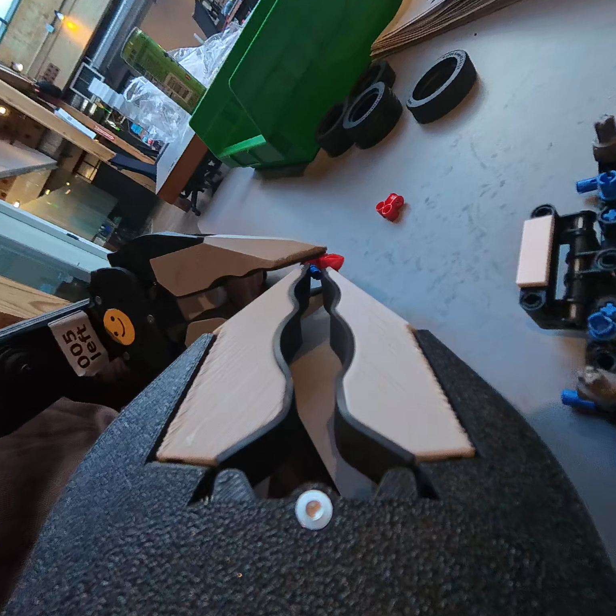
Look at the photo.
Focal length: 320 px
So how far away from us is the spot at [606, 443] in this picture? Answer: ~90 millimeters.
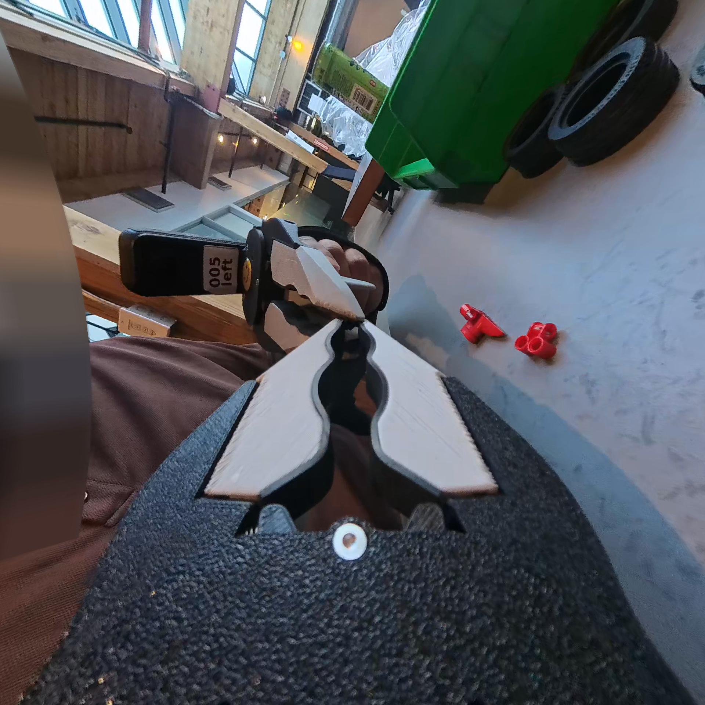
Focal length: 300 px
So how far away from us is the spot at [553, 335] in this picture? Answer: ~129 millimeters.
